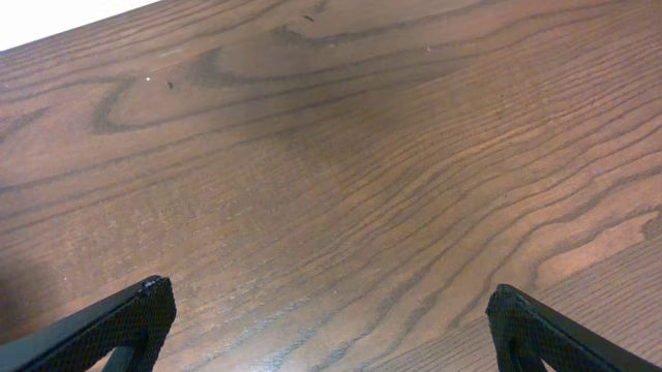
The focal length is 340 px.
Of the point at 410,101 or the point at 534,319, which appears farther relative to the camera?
the point at 410,101

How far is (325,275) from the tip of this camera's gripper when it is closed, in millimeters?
166

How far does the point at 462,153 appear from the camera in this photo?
0.916ft

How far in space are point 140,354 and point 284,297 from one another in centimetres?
17.6

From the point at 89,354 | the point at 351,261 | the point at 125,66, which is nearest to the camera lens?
the point at 89,354

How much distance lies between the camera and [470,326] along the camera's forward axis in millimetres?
254

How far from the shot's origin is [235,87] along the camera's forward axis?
0.927ft

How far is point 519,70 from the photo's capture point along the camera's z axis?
0.968ft

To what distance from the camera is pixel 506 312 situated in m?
0.086

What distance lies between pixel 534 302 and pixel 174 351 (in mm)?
250

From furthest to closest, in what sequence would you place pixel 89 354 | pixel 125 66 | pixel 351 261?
1. pixel 125 66
2. pixel 351 261
3. pixel 89 354

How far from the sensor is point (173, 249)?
0.842ft

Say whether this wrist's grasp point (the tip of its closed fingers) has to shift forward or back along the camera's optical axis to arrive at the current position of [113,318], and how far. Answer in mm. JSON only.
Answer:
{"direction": "back", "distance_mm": 21}

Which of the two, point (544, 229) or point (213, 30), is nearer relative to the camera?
point (544, 229)

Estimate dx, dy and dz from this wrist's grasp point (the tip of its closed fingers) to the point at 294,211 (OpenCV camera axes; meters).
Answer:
(-0.026, -0.014, 0.171)

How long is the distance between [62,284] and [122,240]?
0.173ft

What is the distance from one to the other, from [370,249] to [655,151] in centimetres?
26.0

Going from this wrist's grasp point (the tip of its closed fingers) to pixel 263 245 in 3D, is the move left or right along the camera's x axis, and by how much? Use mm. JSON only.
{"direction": "left", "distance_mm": 50}

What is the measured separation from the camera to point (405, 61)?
0.960 feet

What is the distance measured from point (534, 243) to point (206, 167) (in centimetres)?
27.0

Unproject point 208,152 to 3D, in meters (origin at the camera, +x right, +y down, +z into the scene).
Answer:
(-0.097, -0.026, 0.271)

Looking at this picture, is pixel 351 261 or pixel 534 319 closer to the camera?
pixel 534 319

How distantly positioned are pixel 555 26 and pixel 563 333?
0.338 metres

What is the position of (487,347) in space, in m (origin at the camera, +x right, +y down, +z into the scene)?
(0.121, 0.123, 0.252)

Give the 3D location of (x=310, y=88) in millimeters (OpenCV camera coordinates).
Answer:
(-15, -82, 285)

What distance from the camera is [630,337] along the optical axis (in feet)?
0.842

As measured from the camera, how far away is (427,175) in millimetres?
275
